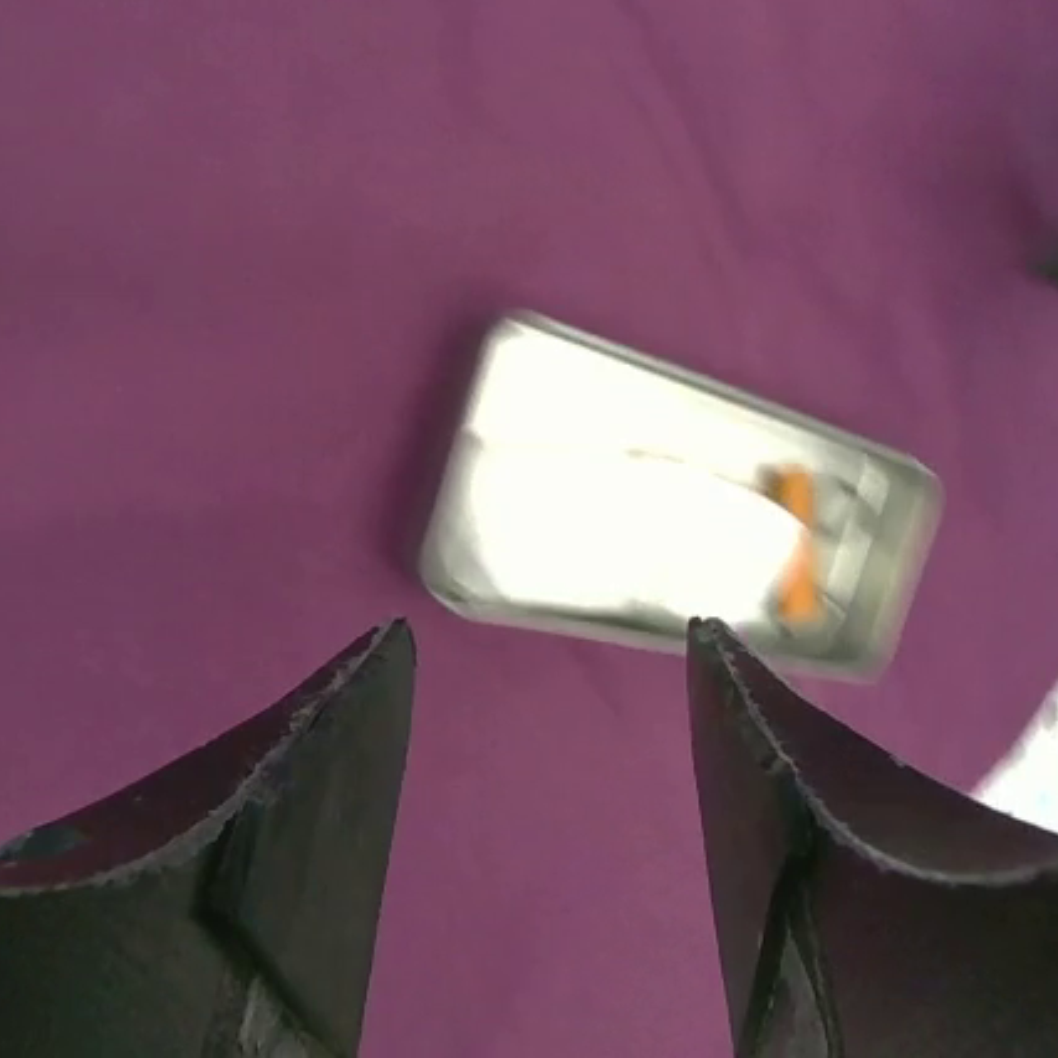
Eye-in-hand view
**How wide does the hand have to open to take the metal tray (cm)? No need to be exact.**
Approx. 10 cm

**The metal tray or the purple cloth: which one is nearer the camera?**
The purple cloth

